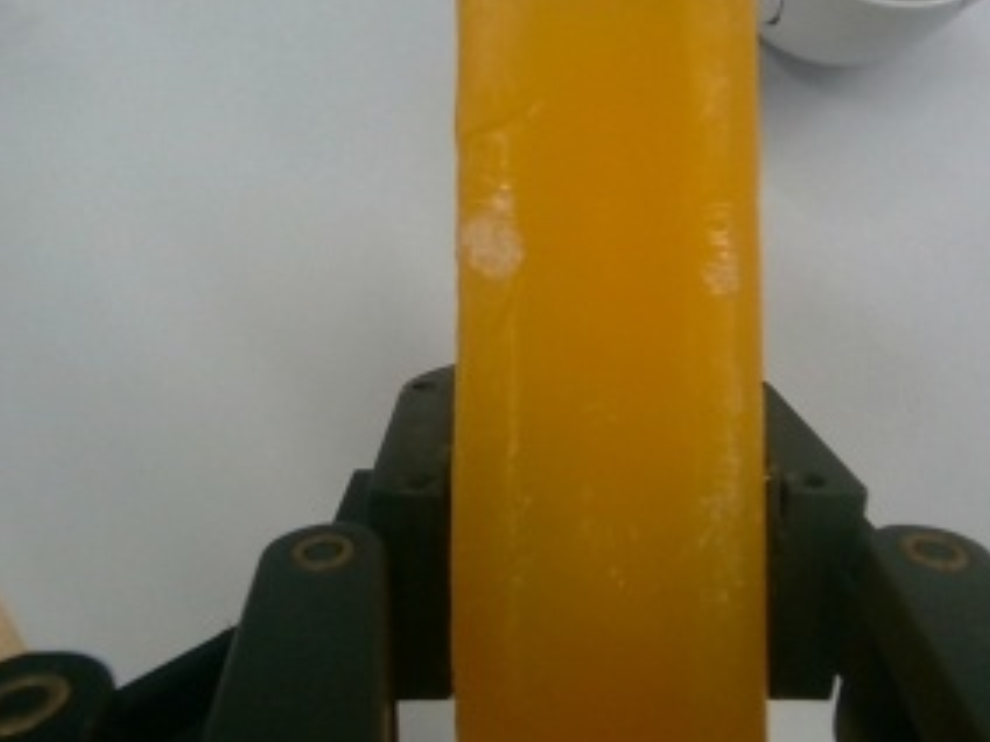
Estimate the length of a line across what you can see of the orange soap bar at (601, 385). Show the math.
True size ~ 2.8 cm
Edge pixels: (460, 385), (757, 385)
Apparent size = 757 - 460 = 297 px
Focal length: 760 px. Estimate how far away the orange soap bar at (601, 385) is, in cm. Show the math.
Depth = focal length * true size / apparent size = 760 * 2.8 / 297 = 7.2 cm
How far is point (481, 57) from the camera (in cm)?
7.1
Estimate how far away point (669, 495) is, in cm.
6.9
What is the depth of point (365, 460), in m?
0.210
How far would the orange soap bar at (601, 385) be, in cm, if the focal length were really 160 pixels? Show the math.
Depth = focal length * true size / apparent size = 160 * 2.8 / 297 = 1.5 cm
